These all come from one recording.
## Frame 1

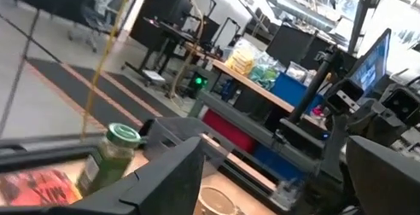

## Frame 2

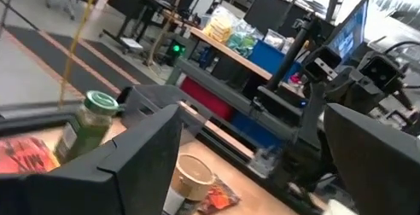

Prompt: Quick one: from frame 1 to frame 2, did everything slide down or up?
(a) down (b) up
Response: b

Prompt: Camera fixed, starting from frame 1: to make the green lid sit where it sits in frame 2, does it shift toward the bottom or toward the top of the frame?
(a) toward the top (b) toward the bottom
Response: a

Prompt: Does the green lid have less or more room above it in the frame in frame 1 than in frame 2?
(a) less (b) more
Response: b

